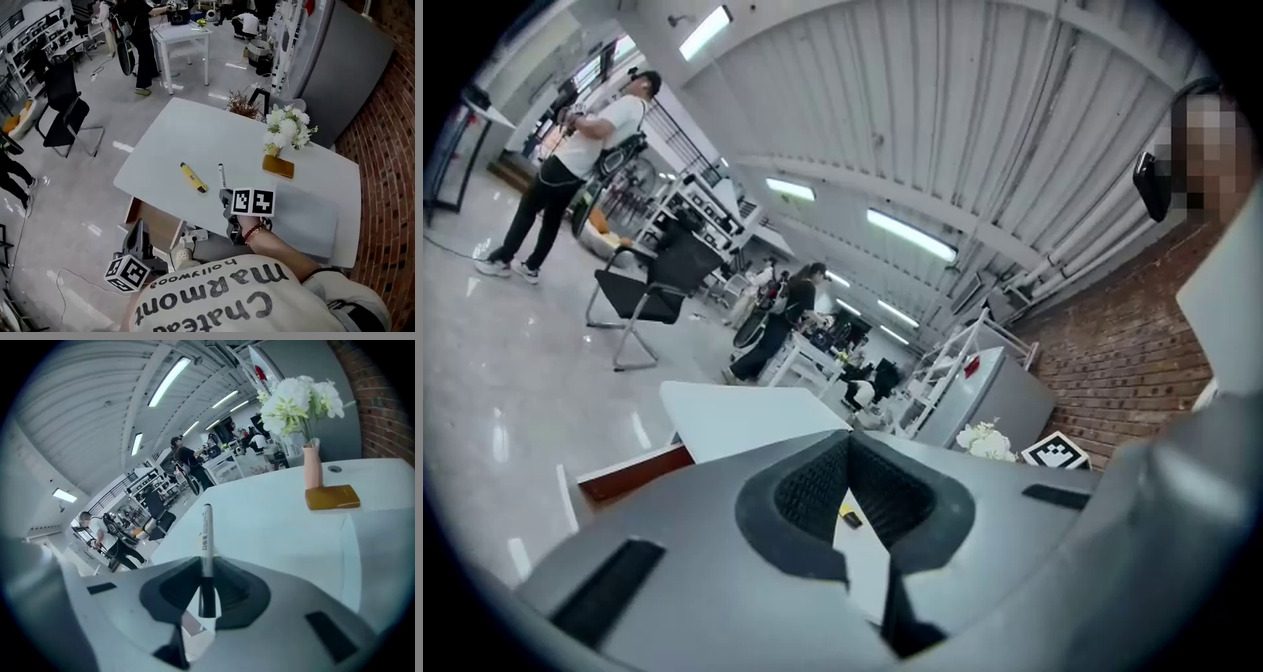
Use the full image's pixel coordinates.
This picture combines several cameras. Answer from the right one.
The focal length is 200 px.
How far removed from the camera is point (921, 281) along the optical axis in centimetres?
367.9

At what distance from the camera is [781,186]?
2.825m

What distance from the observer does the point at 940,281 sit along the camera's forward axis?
3.298m

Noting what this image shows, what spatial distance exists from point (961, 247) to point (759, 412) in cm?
285.4

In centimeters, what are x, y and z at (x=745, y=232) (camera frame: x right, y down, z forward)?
(-236.2, -234.1, 407.7)

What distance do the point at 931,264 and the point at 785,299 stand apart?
2.450 meters

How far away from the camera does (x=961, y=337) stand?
6.890 ft

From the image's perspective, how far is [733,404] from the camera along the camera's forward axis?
384 millimetres

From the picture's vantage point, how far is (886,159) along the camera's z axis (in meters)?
1.788

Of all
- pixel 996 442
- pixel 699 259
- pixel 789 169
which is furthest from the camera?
pixel 789 169

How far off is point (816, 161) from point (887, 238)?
167.6 cm

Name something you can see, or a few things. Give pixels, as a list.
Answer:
- open wooden drawer (634, 471)

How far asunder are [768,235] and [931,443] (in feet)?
18.570

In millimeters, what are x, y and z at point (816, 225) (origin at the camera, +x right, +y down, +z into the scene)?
(-675, -2419, 4113)

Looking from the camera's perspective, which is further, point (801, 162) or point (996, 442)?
point (801, 162)

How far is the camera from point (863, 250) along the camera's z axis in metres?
4.025

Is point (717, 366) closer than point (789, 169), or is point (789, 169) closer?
point (717, 366)

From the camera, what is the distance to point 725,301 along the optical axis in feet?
14.581
